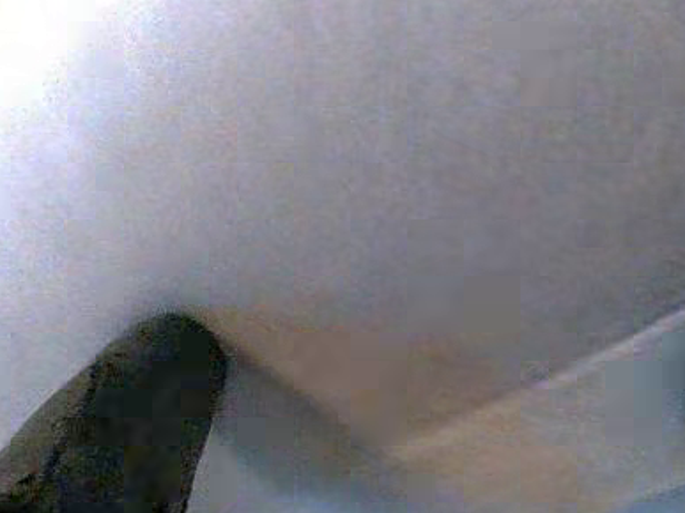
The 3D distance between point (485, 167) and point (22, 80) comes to 0.063 m.
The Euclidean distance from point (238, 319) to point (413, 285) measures 0.024 m.
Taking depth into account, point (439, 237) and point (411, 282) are 0.008 m apart.
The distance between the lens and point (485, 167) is 0.084 m.
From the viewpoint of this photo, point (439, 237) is 0.089 m away.
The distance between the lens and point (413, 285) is 0.093 m.
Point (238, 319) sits 0.098 m from the camera.
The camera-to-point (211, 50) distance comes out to 0.086 m.
